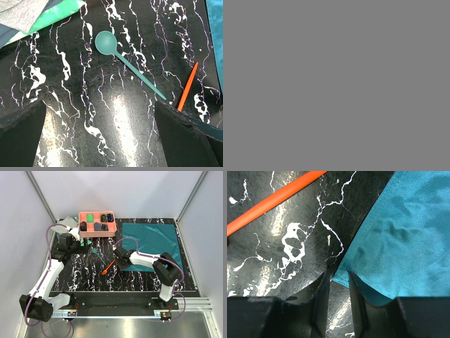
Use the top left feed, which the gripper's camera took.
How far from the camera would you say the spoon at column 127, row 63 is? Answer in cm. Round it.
The camera is 35 cm from the spoon at column 127, row 63.
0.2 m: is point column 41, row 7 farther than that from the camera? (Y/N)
Y.
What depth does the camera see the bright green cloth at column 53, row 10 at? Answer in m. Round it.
About 0.31 m.
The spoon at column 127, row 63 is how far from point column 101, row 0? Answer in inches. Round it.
~5 in
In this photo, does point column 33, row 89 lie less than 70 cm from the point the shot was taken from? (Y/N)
Y.
